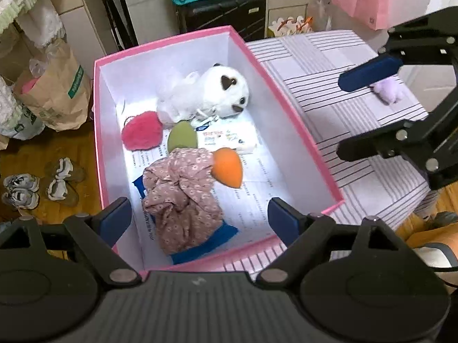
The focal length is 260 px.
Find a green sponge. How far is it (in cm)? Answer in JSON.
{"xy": [183, 134], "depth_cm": 34.2}
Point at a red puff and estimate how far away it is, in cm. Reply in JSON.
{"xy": [143, 131], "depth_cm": 34.6}
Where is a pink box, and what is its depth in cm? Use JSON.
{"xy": [129, 77], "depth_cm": 36.9}
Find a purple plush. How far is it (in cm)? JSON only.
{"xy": [388, 89], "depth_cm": 35.9}
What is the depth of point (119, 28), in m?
1.255
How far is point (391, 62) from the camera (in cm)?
14.4
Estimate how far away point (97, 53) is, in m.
1.207
